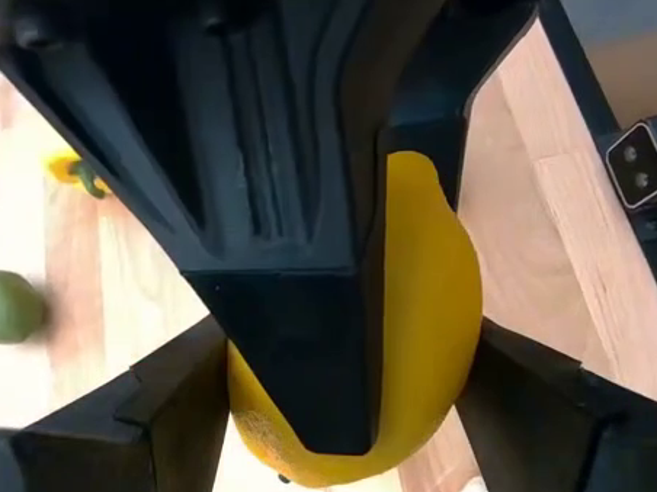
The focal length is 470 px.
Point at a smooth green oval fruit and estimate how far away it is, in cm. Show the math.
Position in the image: (0, 301)
Endpoints: (3, 272), (3, 343)
Apparent size = 343 - 272 = 71 px
True size ~ 5.1 cm
Depth = focal length * true size / apparent size = 470 * 5.1 / 71 = 33.8 cm
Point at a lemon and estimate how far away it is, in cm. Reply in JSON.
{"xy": [430, 259], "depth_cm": 7.8}
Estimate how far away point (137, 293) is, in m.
0.351
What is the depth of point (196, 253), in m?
0.064
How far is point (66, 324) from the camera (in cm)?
35.4
